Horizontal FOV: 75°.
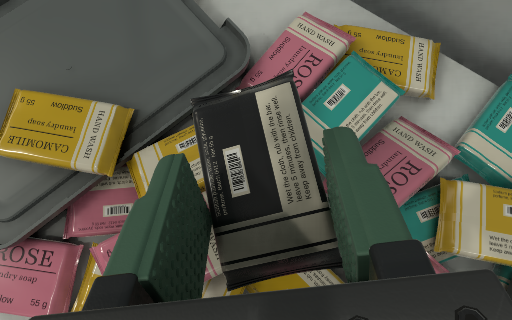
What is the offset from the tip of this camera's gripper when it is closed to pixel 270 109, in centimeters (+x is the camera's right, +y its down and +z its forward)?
(0.4, -2.9, 1.0)

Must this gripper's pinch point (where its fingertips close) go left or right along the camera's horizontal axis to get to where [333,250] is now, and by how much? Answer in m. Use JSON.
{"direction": "right", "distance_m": 0.028}

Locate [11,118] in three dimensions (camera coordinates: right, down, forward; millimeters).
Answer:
(-166, -28, 226)

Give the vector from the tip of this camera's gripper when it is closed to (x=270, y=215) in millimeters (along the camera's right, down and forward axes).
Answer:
(4, 15, 2)

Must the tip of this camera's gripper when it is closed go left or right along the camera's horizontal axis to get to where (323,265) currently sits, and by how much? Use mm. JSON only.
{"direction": "right", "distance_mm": 25}

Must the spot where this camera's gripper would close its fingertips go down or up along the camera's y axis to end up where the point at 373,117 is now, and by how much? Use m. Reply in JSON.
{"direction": "up", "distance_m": 0.038}

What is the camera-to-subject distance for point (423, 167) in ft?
0.735

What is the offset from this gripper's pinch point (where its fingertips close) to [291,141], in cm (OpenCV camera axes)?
(1.2, -1.5, 0.5)

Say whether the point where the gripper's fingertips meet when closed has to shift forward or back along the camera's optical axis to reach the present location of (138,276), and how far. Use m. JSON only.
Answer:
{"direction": "back", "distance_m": 0.048}

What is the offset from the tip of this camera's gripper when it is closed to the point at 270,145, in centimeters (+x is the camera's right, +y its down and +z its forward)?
(0.4, -1.3, 0.7)

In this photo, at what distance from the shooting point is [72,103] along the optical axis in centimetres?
22.8

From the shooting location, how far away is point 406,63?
0.855 feet

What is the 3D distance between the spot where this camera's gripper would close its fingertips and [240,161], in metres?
0.014

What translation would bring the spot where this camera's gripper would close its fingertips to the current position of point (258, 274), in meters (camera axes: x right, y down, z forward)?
(-0.001, 0.040, 0.005)

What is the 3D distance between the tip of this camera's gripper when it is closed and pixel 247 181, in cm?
0.9

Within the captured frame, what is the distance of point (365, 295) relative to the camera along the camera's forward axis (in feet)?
0.200

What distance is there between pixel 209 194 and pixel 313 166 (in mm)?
45

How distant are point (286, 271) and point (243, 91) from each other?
8.1 cm

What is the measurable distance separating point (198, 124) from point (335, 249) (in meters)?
0.078

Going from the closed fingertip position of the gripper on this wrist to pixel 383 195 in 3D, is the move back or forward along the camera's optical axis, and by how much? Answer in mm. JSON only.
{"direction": "back", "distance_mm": 45}
